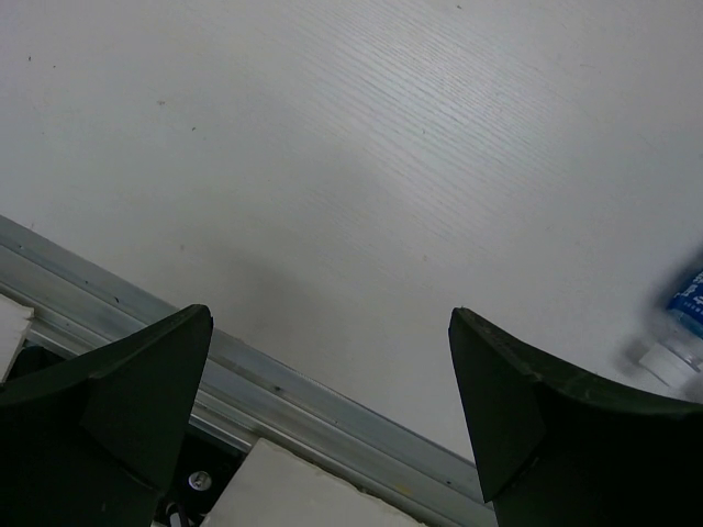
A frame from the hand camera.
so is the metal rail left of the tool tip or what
yes
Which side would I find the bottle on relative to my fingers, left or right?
It's right for the bottle.
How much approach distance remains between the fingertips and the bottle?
Around 8.7cm forward.
